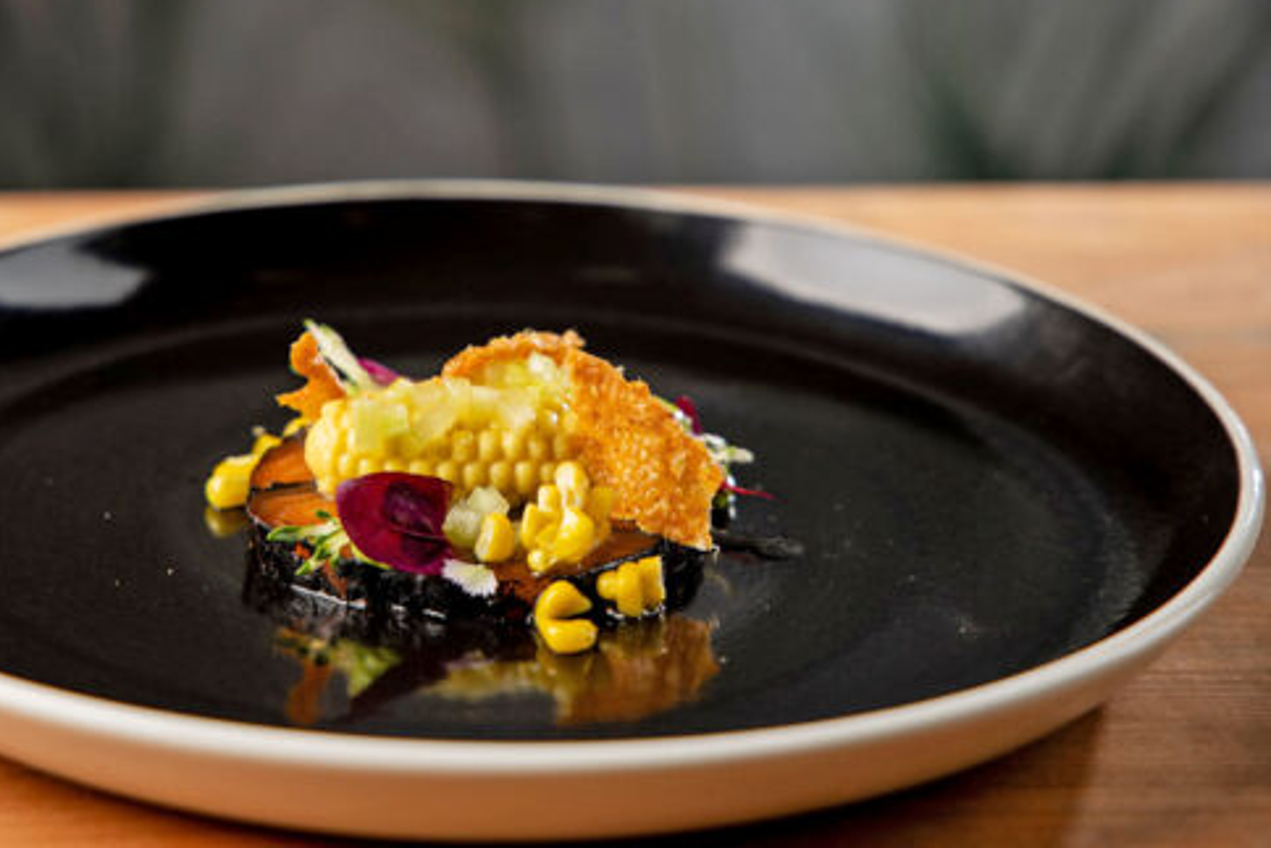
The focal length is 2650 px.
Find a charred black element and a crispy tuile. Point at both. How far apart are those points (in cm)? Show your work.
Charred black element: at (445, 594), depth ≈ 45.4 cm
Crispy tuile: at (621, 437), depth ≈ 46.8 cm
Offset across the image ≈ 4.1 cm
Depth offset = 46.8 − 45.4 = 1.4 cm
Straight-line distance = √(offset across the image² + depth offset²) = √(4.1² + 1.4²) = 4.3 cm
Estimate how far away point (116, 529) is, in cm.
48.9
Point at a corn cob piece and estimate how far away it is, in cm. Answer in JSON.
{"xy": [445, 437], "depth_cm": 47.0}
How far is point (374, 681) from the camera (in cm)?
43.1
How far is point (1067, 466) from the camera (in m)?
0.53
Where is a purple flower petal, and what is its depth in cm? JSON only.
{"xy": [397, 518], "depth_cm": 45.7}
